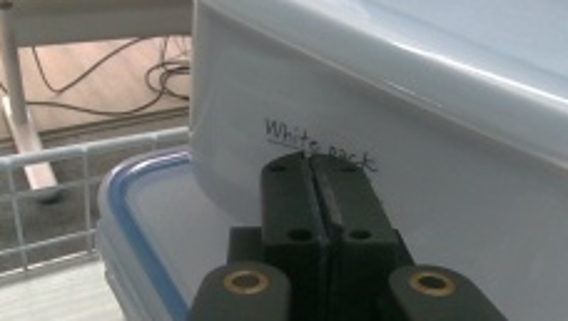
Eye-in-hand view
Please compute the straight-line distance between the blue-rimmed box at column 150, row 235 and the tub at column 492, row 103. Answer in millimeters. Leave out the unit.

88

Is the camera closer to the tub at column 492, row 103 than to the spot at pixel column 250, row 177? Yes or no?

yes

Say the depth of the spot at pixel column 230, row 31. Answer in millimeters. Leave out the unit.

133

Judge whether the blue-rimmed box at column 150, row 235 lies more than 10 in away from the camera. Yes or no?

no

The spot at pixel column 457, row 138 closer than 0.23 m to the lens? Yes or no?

yes

